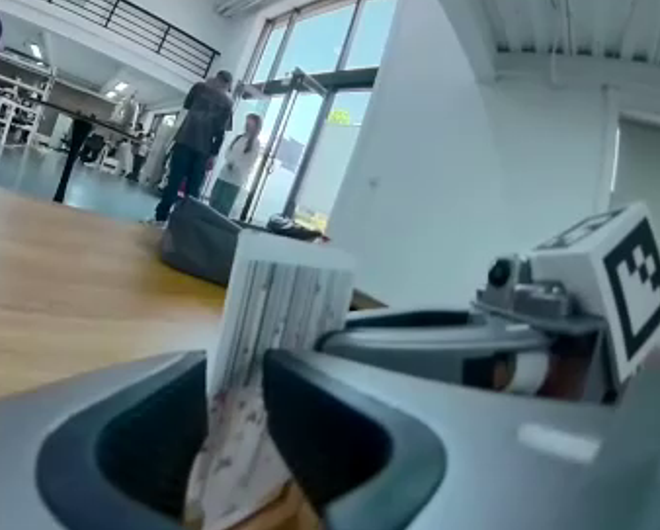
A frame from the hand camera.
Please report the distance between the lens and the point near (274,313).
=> 0.11 m.
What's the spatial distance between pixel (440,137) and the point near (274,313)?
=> 2.92 m.
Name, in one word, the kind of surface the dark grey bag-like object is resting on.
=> Table
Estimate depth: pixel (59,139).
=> 3.40 m.
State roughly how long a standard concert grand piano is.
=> A concert grand piano is usually about 2.7 metres long.
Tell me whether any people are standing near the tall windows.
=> Yes, two people are standing near the tall windows.
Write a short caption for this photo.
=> Gripper's view across a bright, open workspace
